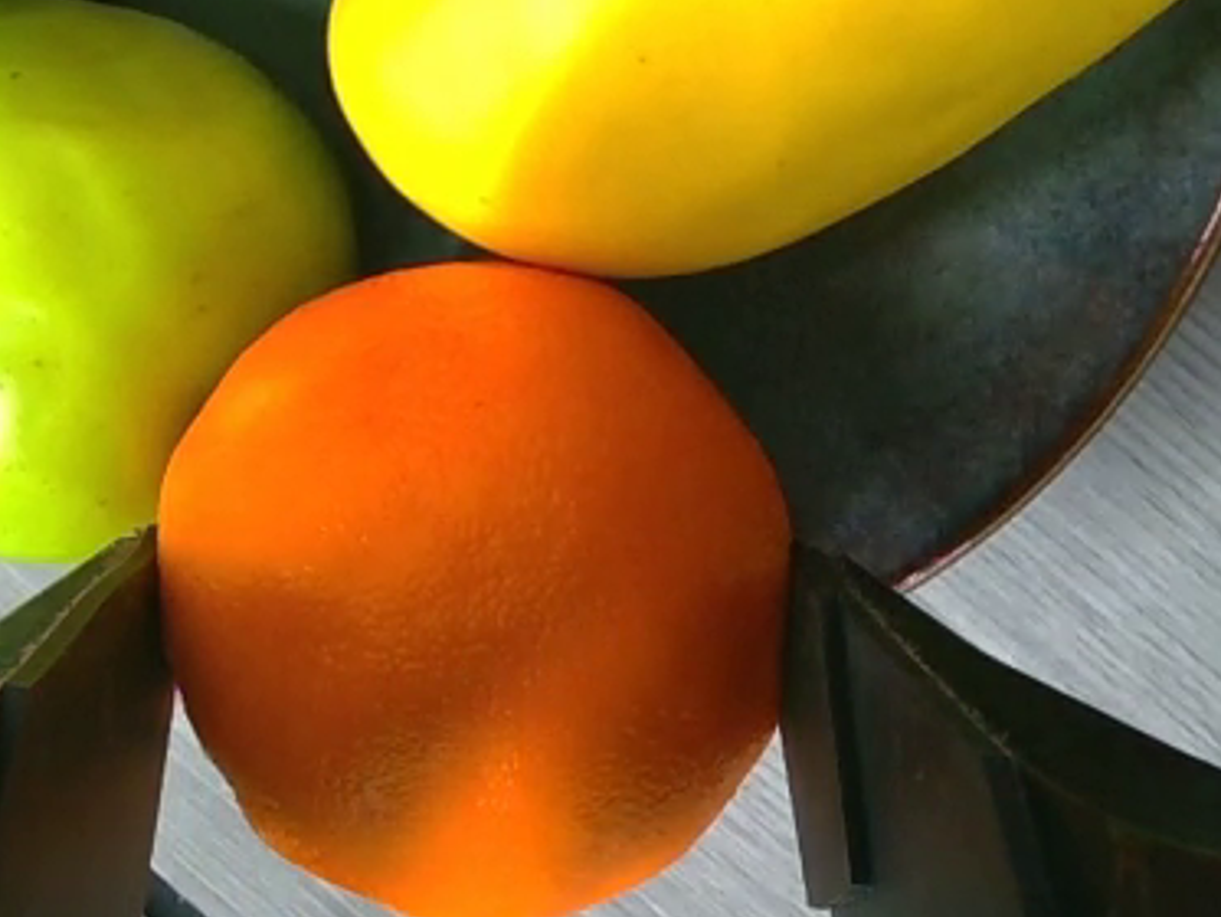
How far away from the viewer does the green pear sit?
About 14 cm

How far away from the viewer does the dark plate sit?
About 14 cm

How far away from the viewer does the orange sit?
About 12 cm

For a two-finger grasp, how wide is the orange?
About 6 cm

